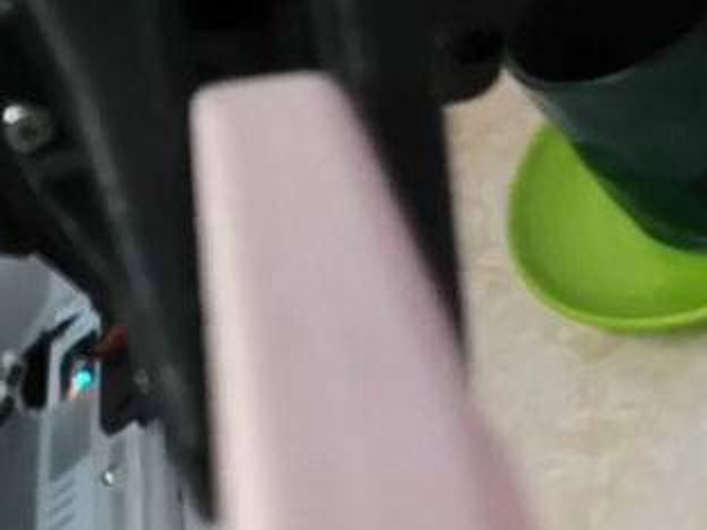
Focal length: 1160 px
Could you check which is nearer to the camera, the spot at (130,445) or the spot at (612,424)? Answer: The spot at (612,424) is the nearer one.
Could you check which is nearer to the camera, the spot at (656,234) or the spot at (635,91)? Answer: The spot at (635,91) is the nearer one.
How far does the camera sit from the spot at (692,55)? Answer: Roughly 30.3 centimeters from the viewpoint.
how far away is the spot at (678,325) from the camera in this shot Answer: Somewhere near 33.9 centimeters.
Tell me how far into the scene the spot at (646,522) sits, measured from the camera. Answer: 32.2 centimeters from the camera.
